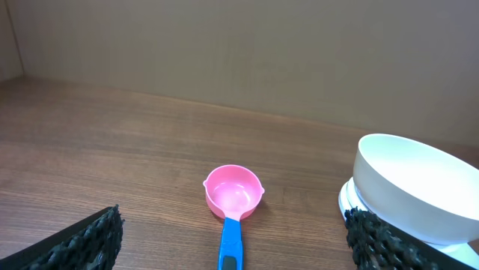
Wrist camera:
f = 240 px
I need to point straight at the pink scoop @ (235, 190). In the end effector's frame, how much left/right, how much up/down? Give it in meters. Shift 0.006 meters left and 0.149 meters down.
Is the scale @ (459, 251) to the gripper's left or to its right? Pretty sure it's right.
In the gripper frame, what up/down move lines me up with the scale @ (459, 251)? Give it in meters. The gripper should go 0.185 meters down.
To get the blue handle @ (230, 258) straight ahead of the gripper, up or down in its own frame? It's down.
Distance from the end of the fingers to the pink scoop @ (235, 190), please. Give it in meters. It measures 0.253 meters.
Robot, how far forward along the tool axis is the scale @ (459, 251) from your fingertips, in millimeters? Something like 133 millimeters.
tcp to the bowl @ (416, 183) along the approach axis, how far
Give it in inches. Looks like 8.9 inches.
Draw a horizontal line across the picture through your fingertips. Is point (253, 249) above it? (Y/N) N.
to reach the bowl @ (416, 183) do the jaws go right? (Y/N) Y
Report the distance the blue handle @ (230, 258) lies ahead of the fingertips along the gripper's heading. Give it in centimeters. Estimated 9.5 centimeters.
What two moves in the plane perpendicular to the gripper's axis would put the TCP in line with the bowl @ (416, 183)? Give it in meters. You'd move 0.267 meters right and 0.153 meters down.
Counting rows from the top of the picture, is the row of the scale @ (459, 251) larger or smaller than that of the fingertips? The row number is larger for the scale @ (459, 251).
